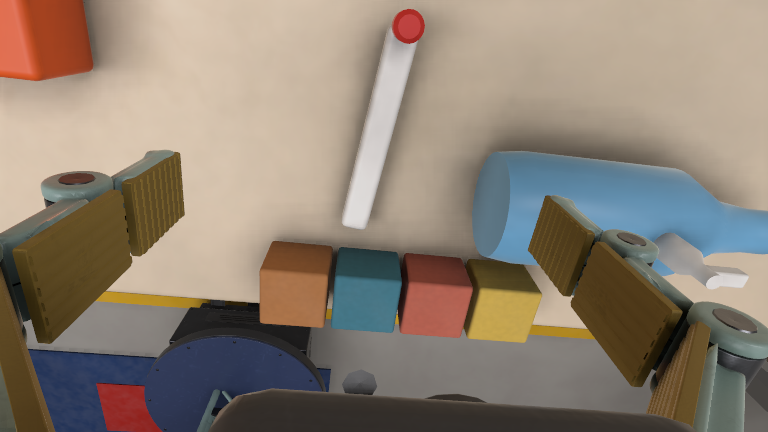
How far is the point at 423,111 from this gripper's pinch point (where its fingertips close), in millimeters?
147

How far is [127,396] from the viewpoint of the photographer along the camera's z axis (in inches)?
57.03

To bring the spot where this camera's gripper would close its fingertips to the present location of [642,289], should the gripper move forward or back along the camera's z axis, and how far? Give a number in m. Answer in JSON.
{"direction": "back", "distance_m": 0.069}

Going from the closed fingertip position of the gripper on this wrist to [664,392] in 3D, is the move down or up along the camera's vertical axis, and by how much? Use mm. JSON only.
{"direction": "down", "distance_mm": 53}

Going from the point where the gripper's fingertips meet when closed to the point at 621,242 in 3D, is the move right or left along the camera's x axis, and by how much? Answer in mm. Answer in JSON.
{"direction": "right", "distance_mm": 103}

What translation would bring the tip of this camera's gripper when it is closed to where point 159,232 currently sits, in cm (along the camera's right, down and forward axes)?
(-8.9, 1.3, -2.7)

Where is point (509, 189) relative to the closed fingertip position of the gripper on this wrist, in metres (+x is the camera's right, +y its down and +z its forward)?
(0.093, -0.012, 0.070)

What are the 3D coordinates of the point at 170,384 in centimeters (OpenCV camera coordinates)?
(-57.2, 45.2, 109.8)

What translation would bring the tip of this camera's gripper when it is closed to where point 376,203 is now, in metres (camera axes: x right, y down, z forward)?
(0.002, -0.005, 0.151)

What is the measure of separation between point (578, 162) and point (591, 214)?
4.1cm

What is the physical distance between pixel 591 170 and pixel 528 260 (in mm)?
77

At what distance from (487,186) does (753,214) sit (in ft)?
0.68

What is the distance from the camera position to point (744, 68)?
31.8 cm

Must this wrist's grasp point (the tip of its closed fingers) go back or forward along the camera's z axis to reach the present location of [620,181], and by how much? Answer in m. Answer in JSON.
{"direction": "forward", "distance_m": 0.079}

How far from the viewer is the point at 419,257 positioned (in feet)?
1.22

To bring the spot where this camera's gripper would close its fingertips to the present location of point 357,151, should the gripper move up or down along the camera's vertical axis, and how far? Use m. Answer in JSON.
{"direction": "up", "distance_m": 0.047}

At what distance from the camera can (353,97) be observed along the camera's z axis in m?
0.32

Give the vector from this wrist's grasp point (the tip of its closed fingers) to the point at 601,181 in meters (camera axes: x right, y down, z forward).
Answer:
(0.159, -0.018, 0.077)

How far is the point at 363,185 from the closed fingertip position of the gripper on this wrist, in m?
0.12

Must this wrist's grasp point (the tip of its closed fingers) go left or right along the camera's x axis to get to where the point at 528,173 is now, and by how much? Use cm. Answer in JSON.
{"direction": "right", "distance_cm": 10.7}
